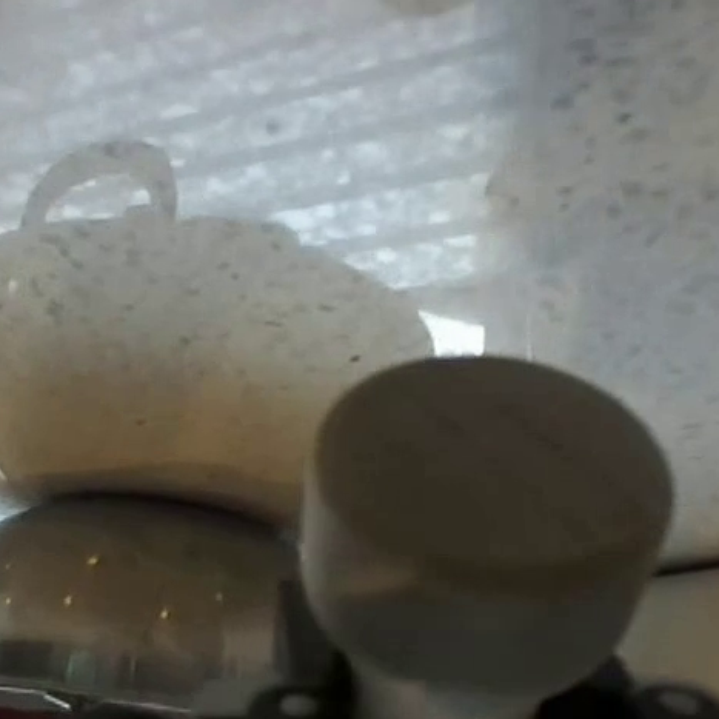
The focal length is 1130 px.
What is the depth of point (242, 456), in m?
0.343
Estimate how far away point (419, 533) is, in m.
0.116
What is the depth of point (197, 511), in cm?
40.3
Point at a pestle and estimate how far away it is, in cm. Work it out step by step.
Location: (490, 496)
Endpoints: (305, 586), (614, 651)
Size in the image = √((614 - 305)² + (651 - 586)²) = 316 px
Physical size ≈ 3.4 cm
Depth = focal length × physical size / size in the image = 1130 × 3.4 / 316 = 12.2 cm
